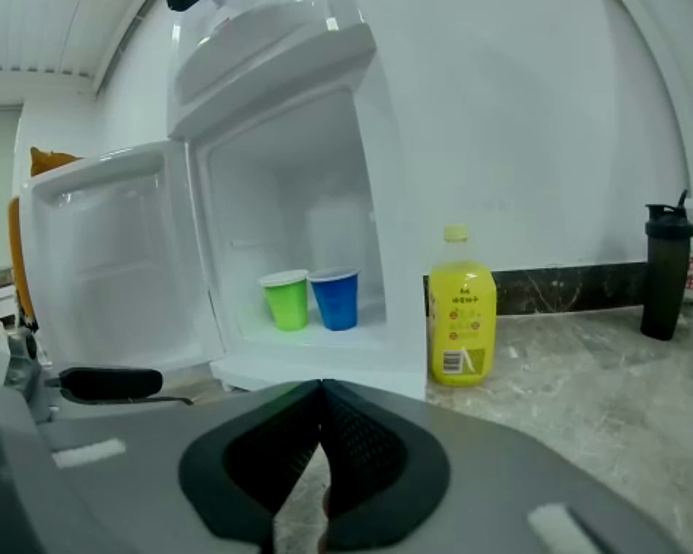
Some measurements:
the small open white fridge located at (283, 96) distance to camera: 7.8 inches
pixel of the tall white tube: Not in frame
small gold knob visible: No
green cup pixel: (286, 301)
